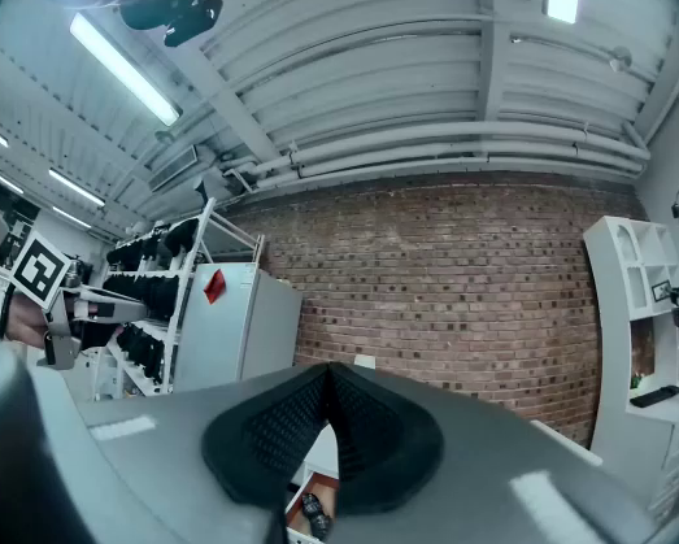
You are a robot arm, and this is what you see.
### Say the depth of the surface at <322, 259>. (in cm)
149.2cm.

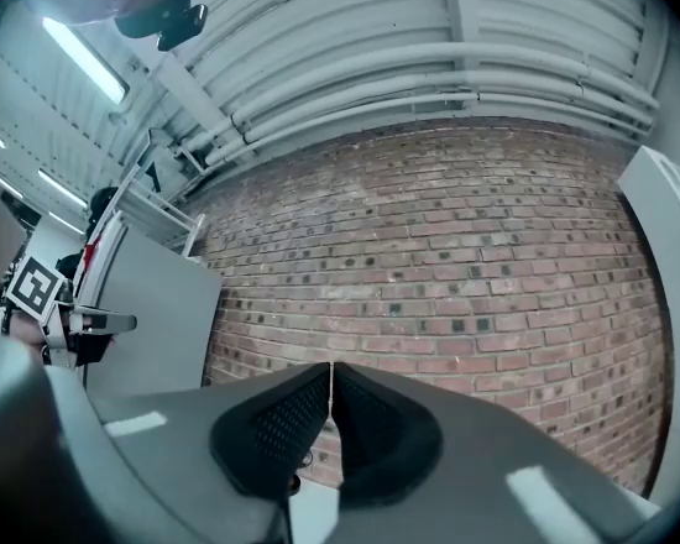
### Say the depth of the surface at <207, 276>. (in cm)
73.1cm.

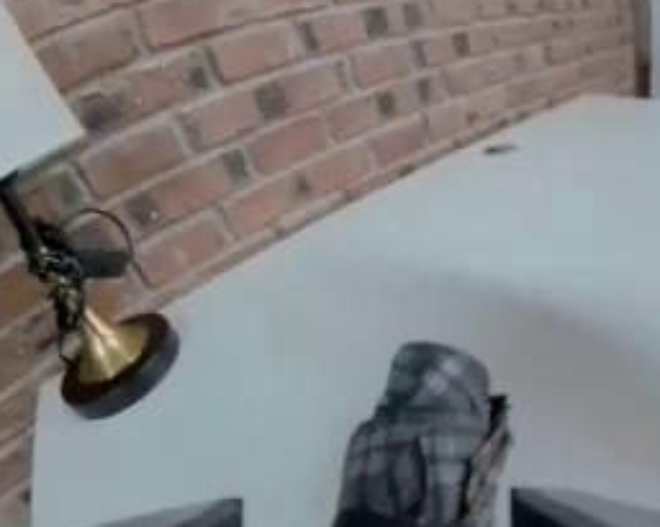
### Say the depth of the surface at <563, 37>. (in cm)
75.3cm.

